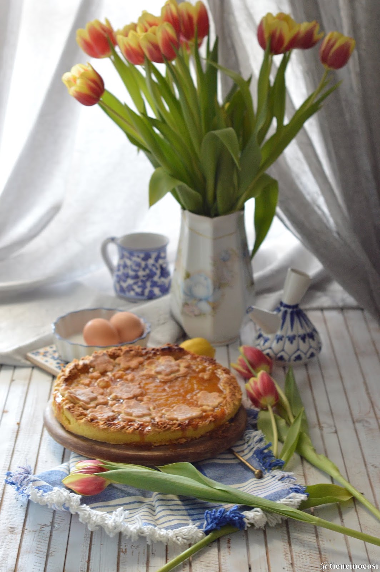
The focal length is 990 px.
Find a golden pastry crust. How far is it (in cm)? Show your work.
Pixel: (145, 394)
Endpoints: (53, 396), (241, 394)
Apparent size = sqrt((241 - 53)^2 + (396 - 394)^2) = 188 px
Actual size: about 25.4 cm
Distance from the camera = focal length * actual size / apparent size = 990 * 25.4 / 188 = 133.8 cm
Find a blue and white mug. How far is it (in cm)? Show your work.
Pixel: (139, 265)
Endpoints: (125, 234), (154, 298)
Apparent size = sqrt((154 - 125)^2 + (298 - 234)^2) = 70 px
Actual size: about 12.3 cm
Distance from the camera = focal length * actual size / apparent size = 990 * 12.3 / 70 = 174.0 cm
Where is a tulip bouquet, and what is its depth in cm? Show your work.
Pixel: (195, 110)
Endpoints: (78, 41), (291, 139)
Apparent size = sqrt((291 - 78)^2 + (139 - 41)^2) = 234 px
Actual size: about 35.3 cm
Distance from the camera = focal length * actual size / apparent size = 990 * 35.3 / 234 = 149.3 cm
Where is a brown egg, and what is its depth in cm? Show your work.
Pixel: (100, 333)
Endpoints: (83, 329), (118, 337)
Apparent size = sqrt((118 - 83)^2 + (337 - 329)^2) = 36 px
Actual size: about 5.5 cm
Distance from the camera = focal length * actual size / apparent size = 990 * 5.5 / 36 = 151.2 cm
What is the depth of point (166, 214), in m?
1.922
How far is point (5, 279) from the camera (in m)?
1.772
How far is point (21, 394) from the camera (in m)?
1.456
